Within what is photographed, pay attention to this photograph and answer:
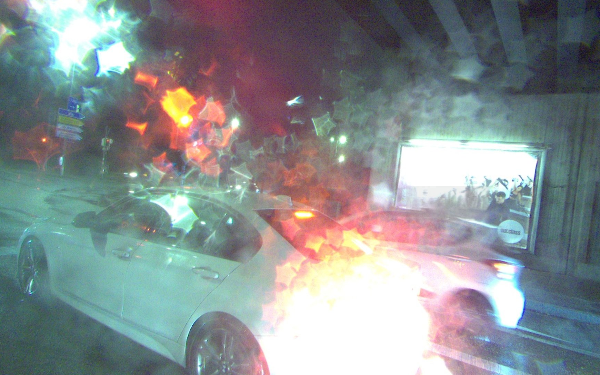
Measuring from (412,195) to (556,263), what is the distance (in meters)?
3.97

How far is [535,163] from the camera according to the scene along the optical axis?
915 centimetres

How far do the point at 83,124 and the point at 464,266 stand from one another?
28.1 metres

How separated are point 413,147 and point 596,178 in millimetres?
4487

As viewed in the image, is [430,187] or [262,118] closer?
[430,187]

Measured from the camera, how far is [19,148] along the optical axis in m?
43.5

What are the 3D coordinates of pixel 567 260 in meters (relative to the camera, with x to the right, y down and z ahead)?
(6.90, 1.81, 8.84)

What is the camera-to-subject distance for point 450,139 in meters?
9.70

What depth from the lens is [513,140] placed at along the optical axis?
9.53 meters

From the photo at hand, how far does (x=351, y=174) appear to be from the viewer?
1676 centimetres

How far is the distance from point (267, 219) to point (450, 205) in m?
8.91

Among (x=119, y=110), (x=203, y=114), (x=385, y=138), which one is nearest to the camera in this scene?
(x=385, y=138)

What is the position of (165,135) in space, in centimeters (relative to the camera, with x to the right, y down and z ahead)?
(-2246, -843, 5672)

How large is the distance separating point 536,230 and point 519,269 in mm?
5892

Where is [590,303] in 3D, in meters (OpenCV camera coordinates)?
(5.37, 2.06, 6.33)

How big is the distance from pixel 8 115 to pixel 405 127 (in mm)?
53277

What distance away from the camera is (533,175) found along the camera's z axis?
9.14 m

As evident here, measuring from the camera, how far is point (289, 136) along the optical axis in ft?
96.3

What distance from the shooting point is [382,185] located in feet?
36.7

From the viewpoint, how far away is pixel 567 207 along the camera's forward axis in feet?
29.2

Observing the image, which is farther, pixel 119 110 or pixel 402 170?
pixel 119 110

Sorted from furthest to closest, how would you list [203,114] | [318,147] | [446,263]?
[203,114] > [318,147] > [446,263]

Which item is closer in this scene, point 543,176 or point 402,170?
point 543,176
